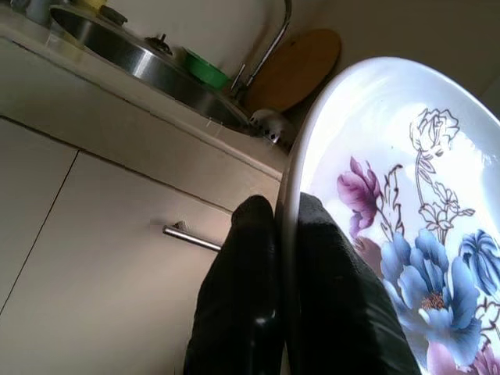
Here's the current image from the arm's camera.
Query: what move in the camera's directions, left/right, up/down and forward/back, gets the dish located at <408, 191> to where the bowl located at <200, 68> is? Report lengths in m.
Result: left by 0.199, up by 0.292, forward by 0.636
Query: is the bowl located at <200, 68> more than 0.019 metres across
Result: yes
